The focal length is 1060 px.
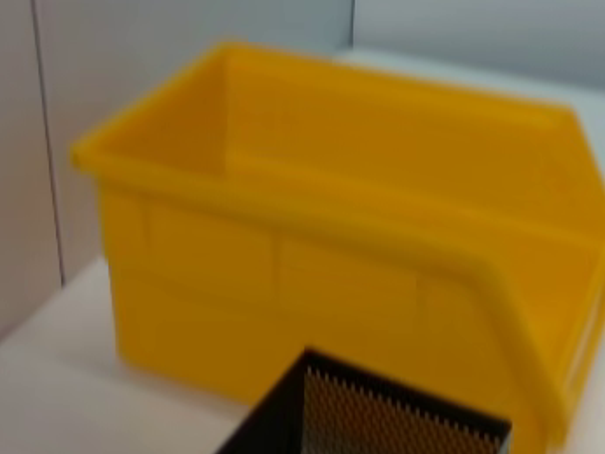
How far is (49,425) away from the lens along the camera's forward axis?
489 millimetres

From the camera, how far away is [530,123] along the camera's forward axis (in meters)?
0.499

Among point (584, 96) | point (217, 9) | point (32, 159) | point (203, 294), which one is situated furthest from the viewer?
point (584, 96)

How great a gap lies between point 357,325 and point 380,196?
12.8 cm

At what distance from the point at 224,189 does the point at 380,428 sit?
0.408 feet

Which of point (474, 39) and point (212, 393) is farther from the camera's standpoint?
point (474, 39)

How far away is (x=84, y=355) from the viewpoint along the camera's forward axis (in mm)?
534

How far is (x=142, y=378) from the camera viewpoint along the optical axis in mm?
518

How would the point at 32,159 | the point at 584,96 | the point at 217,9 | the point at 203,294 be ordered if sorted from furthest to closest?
1. the point at 584,96
2. the point at 217,9
3. the point at 32,159
4. the point at 203,294

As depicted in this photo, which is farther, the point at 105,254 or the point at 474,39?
the point at 474,39

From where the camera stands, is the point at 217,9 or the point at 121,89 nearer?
the point at 121,89

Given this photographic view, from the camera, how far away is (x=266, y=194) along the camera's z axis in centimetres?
42.4

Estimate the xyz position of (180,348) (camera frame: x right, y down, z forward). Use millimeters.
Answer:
(-56, 56, 493)

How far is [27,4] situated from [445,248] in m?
0.235

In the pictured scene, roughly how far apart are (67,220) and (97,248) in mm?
37

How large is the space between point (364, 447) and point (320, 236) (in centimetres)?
9.3

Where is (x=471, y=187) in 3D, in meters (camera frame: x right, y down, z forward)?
(0.084, -0.020, 0.527)

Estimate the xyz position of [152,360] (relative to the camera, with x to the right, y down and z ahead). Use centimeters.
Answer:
(-7.1, 6.4, 50.8)

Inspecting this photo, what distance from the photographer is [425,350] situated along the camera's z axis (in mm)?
428

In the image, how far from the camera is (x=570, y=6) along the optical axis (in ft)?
2.847

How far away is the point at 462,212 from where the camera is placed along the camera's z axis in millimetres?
535

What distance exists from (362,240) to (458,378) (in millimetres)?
69

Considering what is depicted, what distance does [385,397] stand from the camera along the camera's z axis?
1.139 feet
